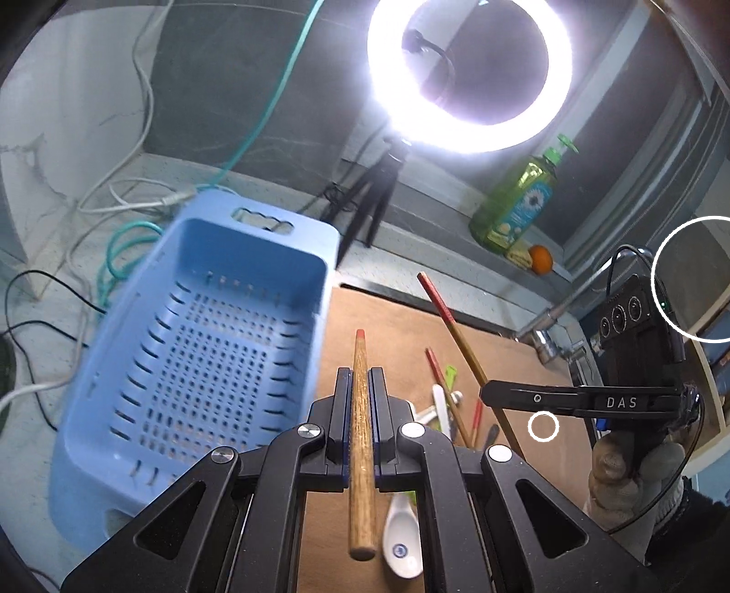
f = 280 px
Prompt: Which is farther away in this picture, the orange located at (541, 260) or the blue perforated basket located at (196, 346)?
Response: The orange.

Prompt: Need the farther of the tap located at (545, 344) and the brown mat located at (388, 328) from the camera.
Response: The tap.

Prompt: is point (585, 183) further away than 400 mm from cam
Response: Yep.

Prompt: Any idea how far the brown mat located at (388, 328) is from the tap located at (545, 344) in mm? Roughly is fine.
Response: 337 mm.

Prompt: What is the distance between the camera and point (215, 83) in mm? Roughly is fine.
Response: 276 mm.

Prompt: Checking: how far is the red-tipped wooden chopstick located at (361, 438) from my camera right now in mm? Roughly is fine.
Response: 79 mm.

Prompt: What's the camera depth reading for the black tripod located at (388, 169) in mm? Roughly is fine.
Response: 339 mm.

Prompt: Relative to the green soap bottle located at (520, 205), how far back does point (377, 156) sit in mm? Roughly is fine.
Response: 68 mm.

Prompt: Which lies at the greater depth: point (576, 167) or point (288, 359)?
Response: Point (576, 167).

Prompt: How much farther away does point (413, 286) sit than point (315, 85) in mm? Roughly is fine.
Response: 182 mm.

